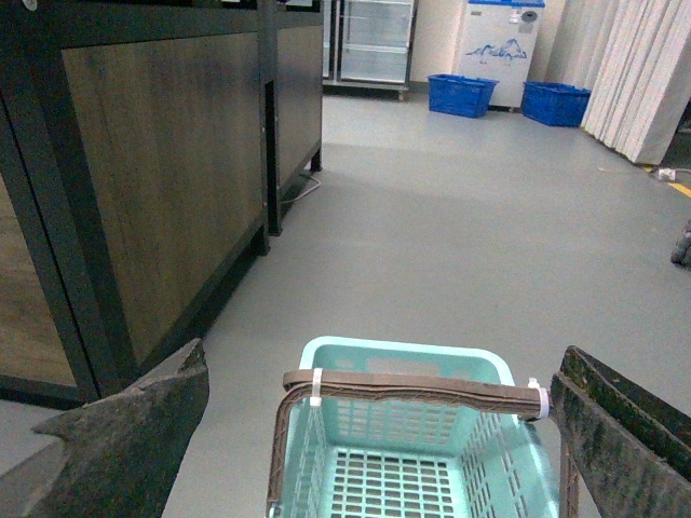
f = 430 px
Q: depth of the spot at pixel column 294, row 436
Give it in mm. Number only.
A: 454
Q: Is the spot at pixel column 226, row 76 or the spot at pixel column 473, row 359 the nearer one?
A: spot at pixel column 473, row 359
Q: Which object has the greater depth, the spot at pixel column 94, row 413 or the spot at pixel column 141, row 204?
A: spot at pixel column 141, row 204
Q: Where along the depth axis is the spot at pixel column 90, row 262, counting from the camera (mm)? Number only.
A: 524
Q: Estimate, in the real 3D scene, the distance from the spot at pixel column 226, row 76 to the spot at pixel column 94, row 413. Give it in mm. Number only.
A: 905
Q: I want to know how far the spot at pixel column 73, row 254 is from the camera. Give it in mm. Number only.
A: 516
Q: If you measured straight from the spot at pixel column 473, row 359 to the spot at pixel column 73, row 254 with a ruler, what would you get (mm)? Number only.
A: 546
